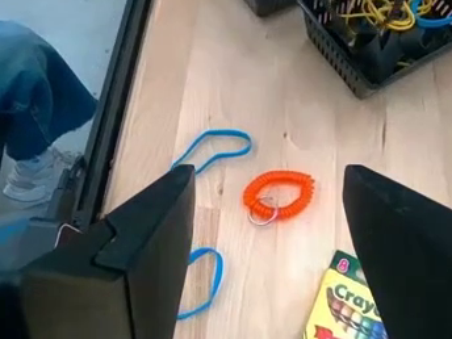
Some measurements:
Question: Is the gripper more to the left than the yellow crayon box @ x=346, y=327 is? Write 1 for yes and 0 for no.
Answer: 1

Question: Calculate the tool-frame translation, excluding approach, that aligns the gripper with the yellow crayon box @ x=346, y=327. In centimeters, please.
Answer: right 6.8 cm / down 19.5 cm

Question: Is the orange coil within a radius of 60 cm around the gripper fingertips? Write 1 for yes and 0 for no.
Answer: 1

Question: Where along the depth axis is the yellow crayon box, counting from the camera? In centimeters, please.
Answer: approximately 30.2 cm

